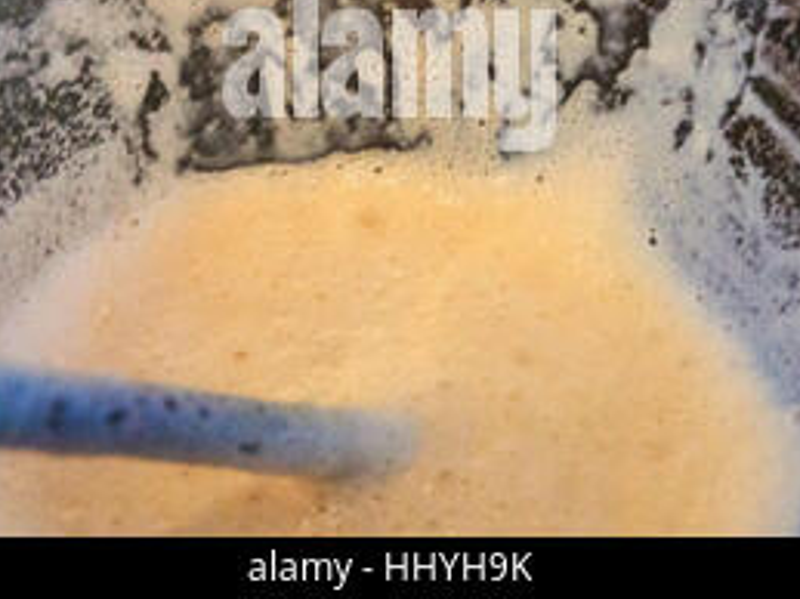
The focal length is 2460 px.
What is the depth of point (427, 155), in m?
0.185
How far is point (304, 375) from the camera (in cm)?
16.9
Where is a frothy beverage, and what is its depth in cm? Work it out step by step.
Pixel: (421, 341)
Endpoints: (7, 335), (767, 384)
Apparent span = √((767 − 7)² + (384 − 335)²) = 762 px
Actual span ≈ 5.3 cm
Depth = focal length × actual span / apparent span = 2460 × 5.3 / 762 = 17.1 cm
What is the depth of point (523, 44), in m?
0.180
